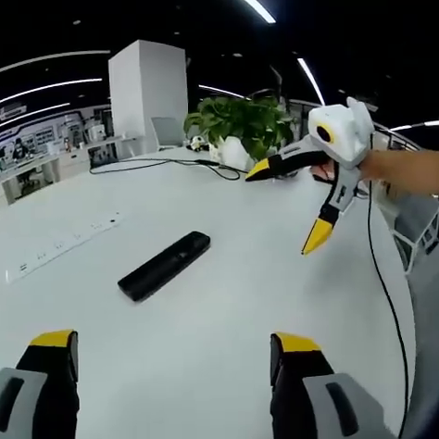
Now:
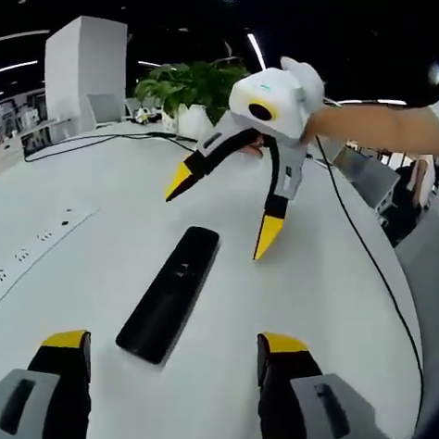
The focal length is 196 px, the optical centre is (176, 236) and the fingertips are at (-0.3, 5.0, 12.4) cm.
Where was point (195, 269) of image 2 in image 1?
[185, 256]
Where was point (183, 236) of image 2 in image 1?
[184, 237]
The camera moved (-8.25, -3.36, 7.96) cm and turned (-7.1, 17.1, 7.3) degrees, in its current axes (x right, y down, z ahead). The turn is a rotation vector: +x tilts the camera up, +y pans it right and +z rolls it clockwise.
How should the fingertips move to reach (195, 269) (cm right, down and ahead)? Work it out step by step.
Same point in image 1: (185, 256)
Lens distortion: small
With the camera's turn undone = (185, 256) rotated by (7.1, -17.1, -7.3) degrees = (127, 234)
Disparity in x = 127 - 195 = -68 px
Pixels from centre = 127 - 176 = -49 px
Depth = (focal length · move right - pixels from centre · move ahead) / disparity = (196 · (-8.25) - (-49) · 7.96) / (-68) = (-1617 - (-390.04)) / (-68) = -1226.96 / (-68) = 18.0 cm
Right of the camera = (x - centre x) · depth / focal length = (195 - 176) · 18.0 / 196 = 1.7 cm
Down from the camera = (y - centre y) · depth / focal length = (269 - 236) · 18.0 / 196 = 3.0 cm
From the fingertips = (right, down, depth) - fingertips = (1.7, 3.0, 18.0) - (-0.3, 5.0, 12.4) = (2.0, -2.0, 5.6) cm
Would the fingertips close on that exact spot? no
